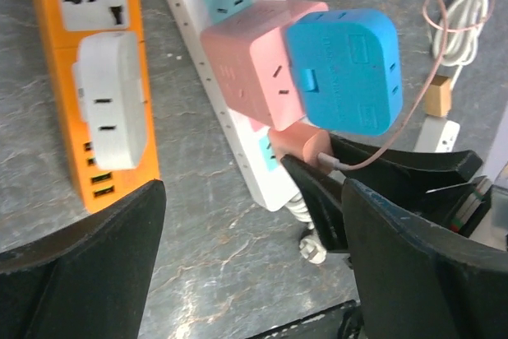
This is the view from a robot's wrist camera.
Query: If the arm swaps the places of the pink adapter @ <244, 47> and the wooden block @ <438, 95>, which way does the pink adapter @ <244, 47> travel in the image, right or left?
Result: right
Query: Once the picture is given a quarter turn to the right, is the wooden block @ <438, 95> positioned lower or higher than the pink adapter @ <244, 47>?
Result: lower
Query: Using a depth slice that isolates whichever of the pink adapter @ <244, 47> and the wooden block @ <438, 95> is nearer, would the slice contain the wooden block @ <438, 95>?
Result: no
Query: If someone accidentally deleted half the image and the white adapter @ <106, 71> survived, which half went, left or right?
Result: right
